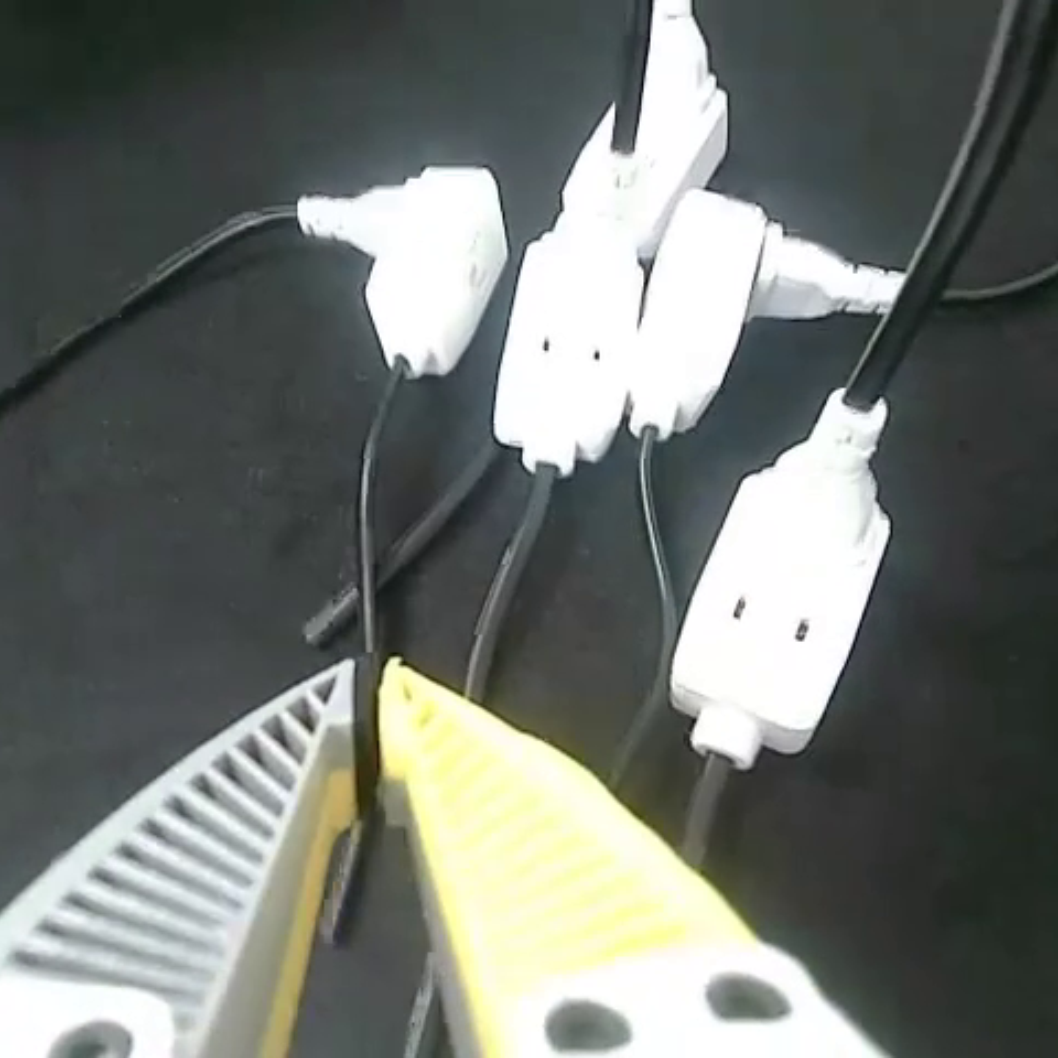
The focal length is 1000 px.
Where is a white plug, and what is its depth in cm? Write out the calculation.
Pixel: (799, 552)
Endpoints: (723, 754), (850, 409)
Size in the image = √((850 - 723)² + (754 - 409)²) = 368 px
Actual size ≈ 6.6 cm
Distance from the camera = focal length · actual size / size in the image = 1000 · 6.6 / 368 = 17.9 cm
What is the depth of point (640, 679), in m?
0.207
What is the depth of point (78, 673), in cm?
23.0
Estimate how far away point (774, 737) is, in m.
0.185
